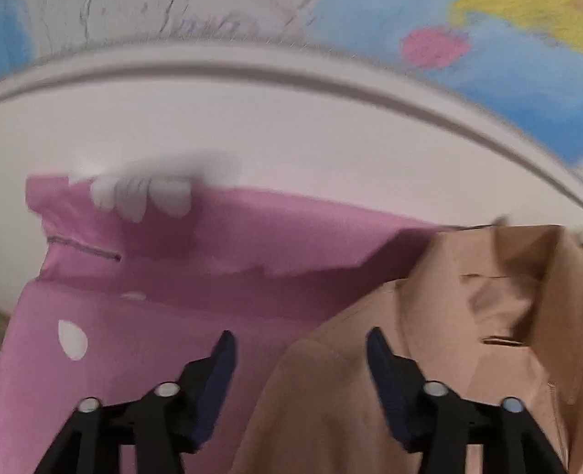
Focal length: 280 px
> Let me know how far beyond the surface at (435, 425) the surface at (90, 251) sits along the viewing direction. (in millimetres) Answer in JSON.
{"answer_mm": 179}
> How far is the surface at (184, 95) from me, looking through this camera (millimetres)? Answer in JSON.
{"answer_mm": 161}
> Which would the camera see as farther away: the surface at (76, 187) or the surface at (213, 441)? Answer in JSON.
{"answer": "surface at (76, 187)"}
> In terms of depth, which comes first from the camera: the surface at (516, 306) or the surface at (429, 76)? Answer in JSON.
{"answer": "surface at (429, 76)"}
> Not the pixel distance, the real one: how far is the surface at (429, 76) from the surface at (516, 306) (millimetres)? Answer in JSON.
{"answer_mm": 215}
